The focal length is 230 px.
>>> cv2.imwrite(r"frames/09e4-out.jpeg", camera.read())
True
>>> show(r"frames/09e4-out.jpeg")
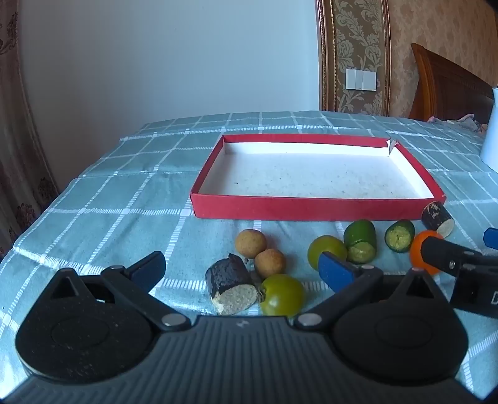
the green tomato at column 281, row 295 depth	14.7 centimetres
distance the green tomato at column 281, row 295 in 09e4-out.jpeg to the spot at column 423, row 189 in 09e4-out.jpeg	27.2 centimetres
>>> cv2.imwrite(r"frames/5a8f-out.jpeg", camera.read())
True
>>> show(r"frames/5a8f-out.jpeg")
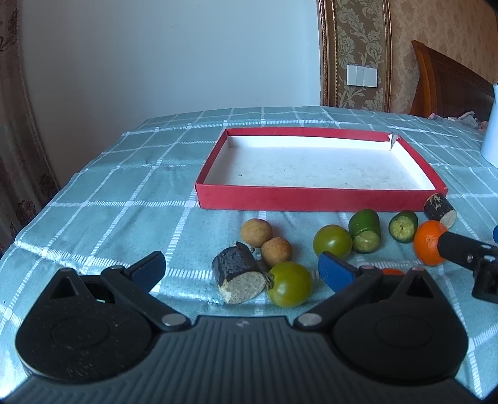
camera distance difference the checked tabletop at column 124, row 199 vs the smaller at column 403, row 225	11.3 centimetres
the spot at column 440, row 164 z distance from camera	32.8 centimetres
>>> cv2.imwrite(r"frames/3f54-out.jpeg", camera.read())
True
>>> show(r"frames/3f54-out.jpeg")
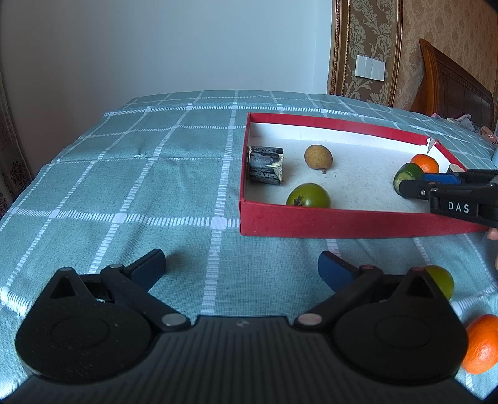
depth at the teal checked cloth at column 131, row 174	24.1 centimetres
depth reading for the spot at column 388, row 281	8.2 centimetres
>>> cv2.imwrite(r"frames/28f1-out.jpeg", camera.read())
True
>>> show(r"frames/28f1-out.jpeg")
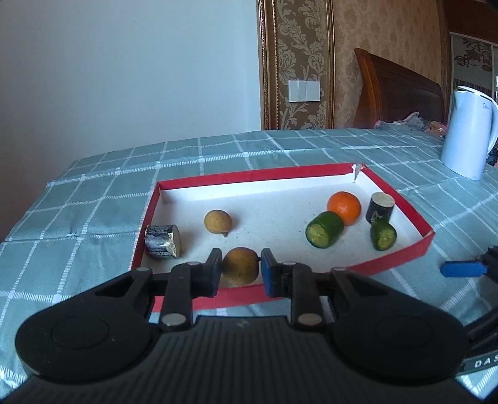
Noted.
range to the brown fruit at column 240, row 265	14.3 centimetres
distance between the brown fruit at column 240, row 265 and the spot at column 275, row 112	80.3 centimetres
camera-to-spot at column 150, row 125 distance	74.6 centimetres
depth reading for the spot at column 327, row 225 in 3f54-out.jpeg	15.9 centimetres
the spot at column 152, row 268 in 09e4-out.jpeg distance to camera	11.4 centimetres
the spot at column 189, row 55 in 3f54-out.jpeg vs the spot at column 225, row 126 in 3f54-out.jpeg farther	The spot at column 189, row 55 in 3f54-out.jpeg
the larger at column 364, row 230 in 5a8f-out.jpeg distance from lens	18.2 centimetres
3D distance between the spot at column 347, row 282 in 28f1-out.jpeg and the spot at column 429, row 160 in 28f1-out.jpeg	62.2 centimetres
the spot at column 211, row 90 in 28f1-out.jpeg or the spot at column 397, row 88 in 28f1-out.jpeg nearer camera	The spot at column 211, row 90 in 28f1-out.jpeg
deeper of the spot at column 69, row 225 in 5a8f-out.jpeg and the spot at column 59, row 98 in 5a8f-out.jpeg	The spot at column 59, row 98 in 5a8f-out.jpeg
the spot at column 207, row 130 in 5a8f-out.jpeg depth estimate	52.0 centimetres
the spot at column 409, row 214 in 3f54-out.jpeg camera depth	14.6 centimetres
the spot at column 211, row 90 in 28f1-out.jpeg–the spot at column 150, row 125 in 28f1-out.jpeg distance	25.3 centimetres
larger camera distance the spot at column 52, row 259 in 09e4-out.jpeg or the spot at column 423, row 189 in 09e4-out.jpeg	The spot at column 423, row 189 in 09e4-out.jpeg
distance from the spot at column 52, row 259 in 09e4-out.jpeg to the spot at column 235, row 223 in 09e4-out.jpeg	23.4 centimetres
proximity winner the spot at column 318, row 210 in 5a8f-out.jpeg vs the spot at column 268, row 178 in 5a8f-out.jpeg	The spot at column 318, row 210 in 5a8f-out.jpeg
